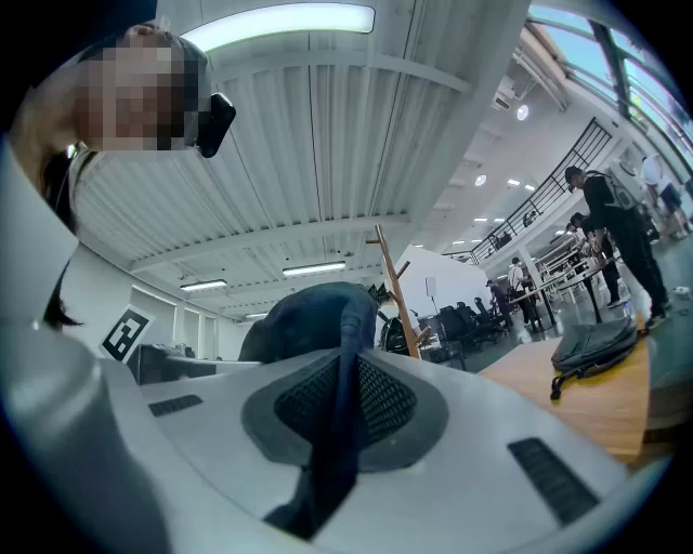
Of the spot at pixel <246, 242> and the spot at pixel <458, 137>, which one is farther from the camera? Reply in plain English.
the spot at pixel <246, 242>
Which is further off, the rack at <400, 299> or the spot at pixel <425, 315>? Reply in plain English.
I think the spot at pixel <425, 315>.
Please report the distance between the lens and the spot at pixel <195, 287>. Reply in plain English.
Roughly 2.82 m.
